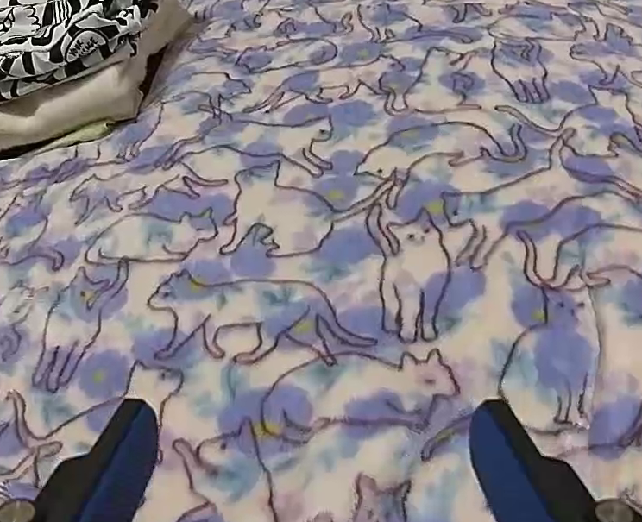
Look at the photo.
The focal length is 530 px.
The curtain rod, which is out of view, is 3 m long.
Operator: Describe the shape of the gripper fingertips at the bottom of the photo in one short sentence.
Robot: They are elongated and taper toward rounded tips.
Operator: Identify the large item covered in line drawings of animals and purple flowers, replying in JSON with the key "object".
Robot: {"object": "blanket"}
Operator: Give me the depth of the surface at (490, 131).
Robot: Approximately 41.9 cm
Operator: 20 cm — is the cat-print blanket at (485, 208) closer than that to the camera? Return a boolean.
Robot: False
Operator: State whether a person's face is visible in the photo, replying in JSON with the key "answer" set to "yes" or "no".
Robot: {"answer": "no"}
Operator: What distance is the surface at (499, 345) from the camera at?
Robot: Approximately 28.9 cm
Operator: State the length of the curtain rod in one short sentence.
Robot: The curtain rod is 3 m long.
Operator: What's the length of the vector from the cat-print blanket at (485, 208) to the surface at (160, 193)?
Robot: Approximately 26.3 cm
